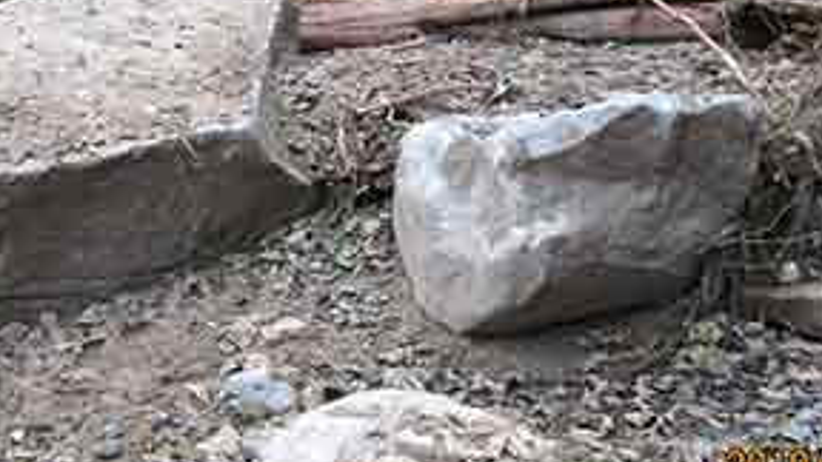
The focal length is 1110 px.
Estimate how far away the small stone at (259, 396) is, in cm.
214.3
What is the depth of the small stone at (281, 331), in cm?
233.0
